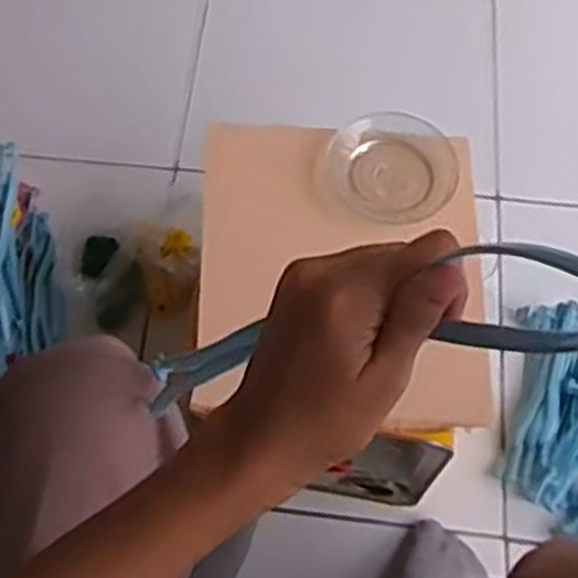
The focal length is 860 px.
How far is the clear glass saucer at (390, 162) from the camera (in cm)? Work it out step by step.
Edges: (320, 168), (459, 168)
Physical span: about 12.6 cm
Apparent span = 459 - 320 = 139 px
Depth = focal length * physical span / apparent span = 860 * 12.6 / 139 = 78.0 cm
